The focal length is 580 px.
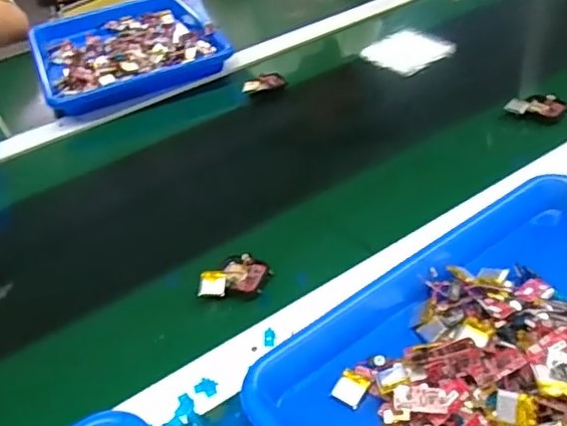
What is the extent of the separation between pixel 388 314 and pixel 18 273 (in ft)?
3.043

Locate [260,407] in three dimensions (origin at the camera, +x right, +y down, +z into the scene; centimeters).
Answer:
(-1.4, 11.9, 35.1)

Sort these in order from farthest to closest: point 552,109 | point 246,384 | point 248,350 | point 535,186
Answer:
point 552,109 > point 535,186 > point 248,350 > point 246,384

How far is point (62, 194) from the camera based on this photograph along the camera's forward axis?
1.123 meters

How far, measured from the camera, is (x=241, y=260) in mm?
476

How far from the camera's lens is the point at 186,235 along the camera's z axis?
1.202 metres

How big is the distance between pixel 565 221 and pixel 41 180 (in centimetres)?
57.8

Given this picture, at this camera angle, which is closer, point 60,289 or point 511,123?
point 511,123

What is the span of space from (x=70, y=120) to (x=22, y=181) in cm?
9.4

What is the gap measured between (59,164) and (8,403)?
375 mm

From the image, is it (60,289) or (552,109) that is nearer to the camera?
(552,109)

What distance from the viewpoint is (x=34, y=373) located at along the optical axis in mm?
418

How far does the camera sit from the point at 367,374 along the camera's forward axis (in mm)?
376

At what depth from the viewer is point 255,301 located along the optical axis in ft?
1.481

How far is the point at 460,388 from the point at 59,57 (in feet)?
2.376

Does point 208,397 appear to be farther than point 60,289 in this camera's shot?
No

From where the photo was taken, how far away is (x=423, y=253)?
0.430 metres

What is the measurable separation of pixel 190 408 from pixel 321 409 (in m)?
0.088

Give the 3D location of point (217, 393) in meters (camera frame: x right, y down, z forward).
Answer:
(-0.045, 0.122, 0.388)

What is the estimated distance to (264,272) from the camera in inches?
18.26

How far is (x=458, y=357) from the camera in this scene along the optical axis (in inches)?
13.85

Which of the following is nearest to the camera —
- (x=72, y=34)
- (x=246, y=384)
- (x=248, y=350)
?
(x=246, y=384)

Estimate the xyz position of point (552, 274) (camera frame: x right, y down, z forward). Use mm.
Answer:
(228, 52, 495)
